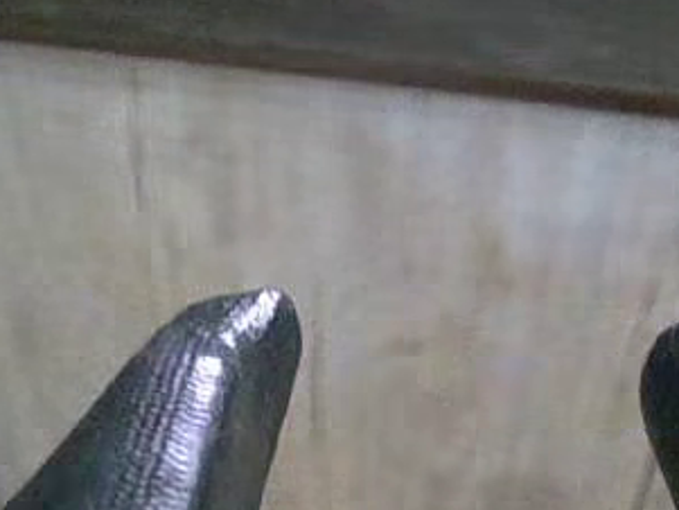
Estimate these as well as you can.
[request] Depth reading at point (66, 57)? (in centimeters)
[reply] About 46.3 cm.
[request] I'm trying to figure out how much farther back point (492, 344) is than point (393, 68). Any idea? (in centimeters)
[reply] About 9.5 cm.
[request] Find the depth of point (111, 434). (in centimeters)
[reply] About 7.0 cm.
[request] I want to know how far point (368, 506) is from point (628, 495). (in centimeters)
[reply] About 17.9 cm.
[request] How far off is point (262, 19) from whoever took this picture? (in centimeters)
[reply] About 39.7 cm.
